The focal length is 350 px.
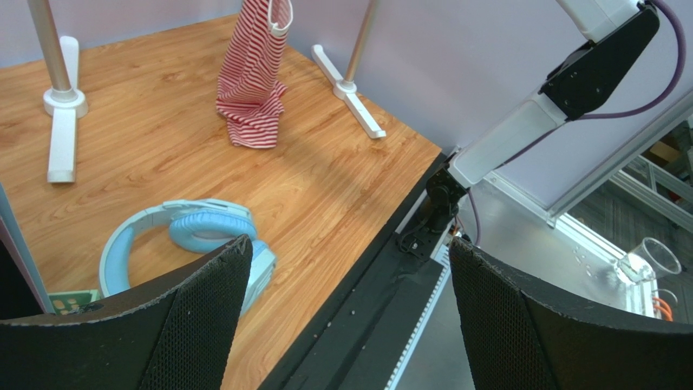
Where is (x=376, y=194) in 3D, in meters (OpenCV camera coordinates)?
(0.051, -0.008, 0.734)

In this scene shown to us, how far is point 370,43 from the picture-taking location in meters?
0.923

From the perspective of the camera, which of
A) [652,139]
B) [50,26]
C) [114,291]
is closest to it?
[114,291]

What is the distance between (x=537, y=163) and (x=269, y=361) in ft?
2.465

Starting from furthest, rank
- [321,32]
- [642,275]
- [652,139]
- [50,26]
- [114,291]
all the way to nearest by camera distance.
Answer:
[321,32] → [642,275] → [652,139] → [50,26] → [114,291]

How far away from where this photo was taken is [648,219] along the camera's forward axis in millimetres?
2680

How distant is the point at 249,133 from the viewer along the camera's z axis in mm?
703

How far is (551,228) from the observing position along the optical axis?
0.858m

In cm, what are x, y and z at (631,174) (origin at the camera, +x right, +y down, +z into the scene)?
(215.1, -18.8, 267.2)

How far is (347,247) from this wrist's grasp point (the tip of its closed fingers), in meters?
0.482

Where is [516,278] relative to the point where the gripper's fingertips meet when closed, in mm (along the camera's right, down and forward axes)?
(47, 3, -52)

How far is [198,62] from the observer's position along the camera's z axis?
0.813 metres

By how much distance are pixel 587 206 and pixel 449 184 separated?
7.993 ft

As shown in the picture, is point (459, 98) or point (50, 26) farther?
point (459, 98)

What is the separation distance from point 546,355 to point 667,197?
11.515 feet

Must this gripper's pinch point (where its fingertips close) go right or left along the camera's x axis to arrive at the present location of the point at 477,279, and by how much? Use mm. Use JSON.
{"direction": "right", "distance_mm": 42}

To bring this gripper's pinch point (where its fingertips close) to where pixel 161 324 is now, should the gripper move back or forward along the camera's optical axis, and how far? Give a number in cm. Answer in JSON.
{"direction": "back", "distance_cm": 7.2}

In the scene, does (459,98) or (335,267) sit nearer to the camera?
(335,267)

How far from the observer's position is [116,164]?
57.6 centimetres

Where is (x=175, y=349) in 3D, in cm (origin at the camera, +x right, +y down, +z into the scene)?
(-4.3, 3.6, 8.4)

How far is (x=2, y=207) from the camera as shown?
25.3cm

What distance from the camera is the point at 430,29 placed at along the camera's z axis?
82.4 cm

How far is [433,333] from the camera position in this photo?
0.574 m

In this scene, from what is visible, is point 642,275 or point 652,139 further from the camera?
point 642,275

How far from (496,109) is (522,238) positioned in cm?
31.1

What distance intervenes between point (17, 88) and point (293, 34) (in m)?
0.648

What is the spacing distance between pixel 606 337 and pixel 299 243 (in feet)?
1.837
